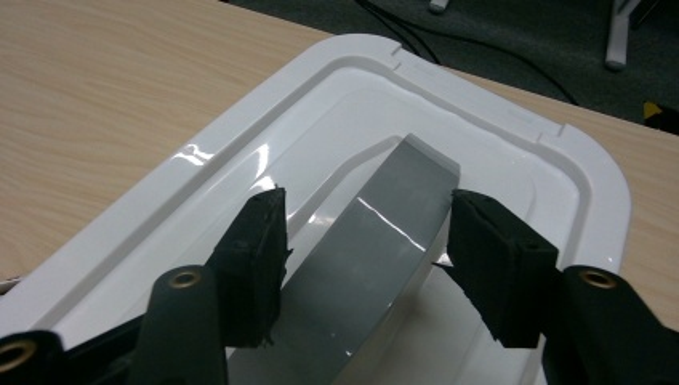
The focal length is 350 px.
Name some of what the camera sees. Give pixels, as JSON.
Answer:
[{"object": "white lid", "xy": [241, 151]}, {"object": "grey handle", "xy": [385, 233]}]

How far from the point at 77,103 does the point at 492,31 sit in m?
1.583

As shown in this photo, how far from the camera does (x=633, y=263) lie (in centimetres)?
27.4

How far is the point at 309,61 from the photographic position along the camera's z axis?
254 mm

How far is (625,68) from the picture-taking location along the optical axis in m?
1.399

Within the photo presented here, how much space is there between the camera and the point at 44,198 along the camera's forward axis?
276mm

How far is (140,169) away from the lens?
0.968ft

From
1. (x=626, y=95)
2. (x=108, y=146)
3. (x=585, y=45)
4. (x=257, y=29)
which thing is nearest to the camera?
(x=108, y=146)

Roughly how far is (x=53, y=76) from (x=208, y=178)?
10.66 inches

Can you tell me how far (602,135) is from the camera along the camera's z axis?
0.345 metres

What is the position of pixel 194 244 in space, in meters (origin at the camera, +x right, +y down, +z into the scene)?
(-0.077, 0.028, 0.187)

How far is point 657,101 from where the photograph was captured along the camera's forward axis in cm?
130.6

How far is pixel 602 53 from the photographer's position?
4.723ft

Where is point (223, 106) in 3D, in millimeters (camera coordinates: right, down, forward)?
(-111, -84, 336)

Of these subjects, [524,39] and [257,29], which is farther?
[524,39]

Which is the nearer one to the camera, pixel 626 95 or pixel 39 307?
pixel 39 307

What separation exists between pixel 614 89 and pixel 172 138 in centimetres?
162.6

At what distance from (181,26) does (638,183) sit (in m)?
0.496
